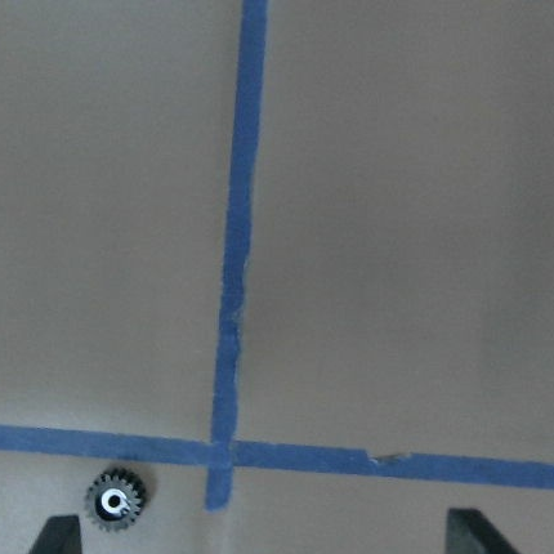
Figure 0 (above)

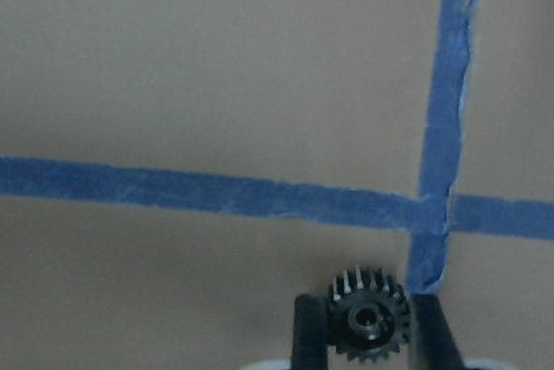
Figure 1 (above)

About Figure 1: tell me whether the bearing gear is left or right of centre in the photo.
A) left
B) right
B) right
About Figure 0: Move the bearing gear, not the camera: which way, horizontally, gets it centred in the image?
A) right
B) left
A) right
